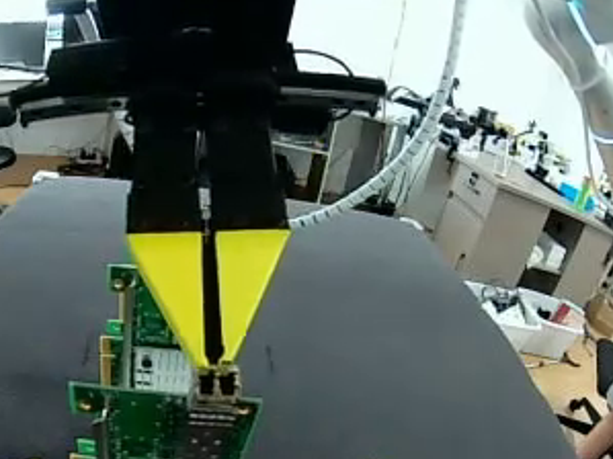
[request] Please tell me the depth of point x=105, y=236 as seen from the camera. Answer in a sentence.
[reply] It's about 50.3cm away.
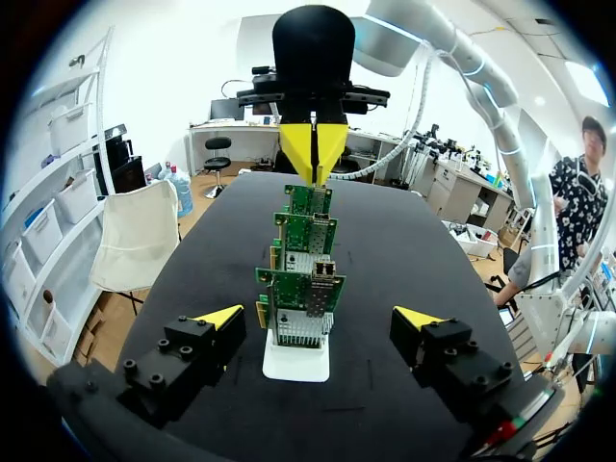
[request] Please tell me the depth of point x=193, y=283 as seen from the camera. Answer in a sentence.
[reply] It's about 28.4cm away.
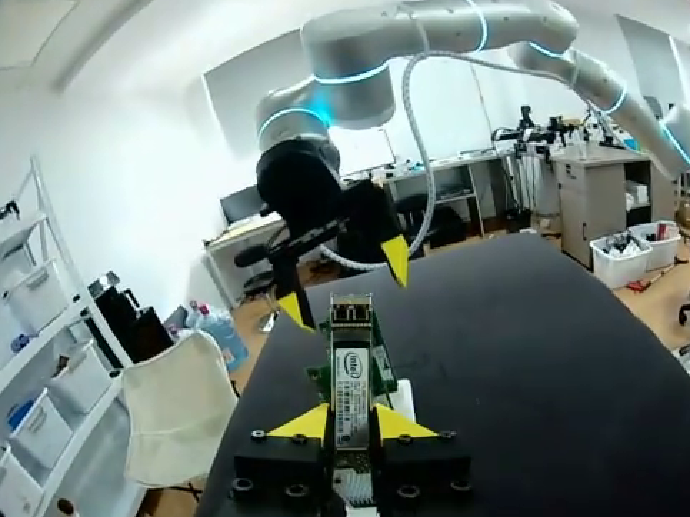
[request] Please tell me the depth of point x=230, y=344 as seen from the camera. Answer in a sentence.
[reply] It's about 191.8cm away.
